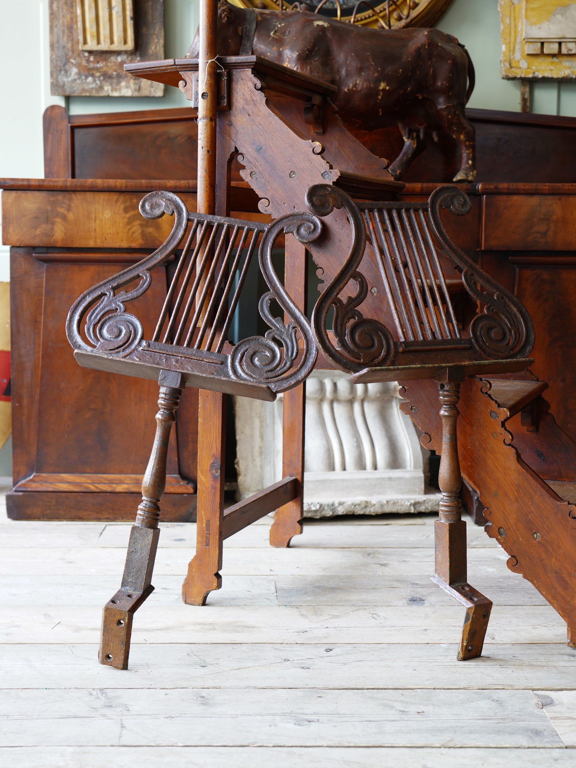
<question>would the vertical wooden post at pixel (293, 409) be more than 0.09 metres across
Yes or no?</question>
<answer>No</answer>
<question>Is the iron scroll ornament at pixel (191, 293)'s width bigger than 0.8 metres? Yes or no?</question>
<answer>No</answer>
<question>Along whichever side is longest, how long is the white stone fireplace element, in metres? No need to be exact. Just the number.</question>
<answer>0.5</answer>
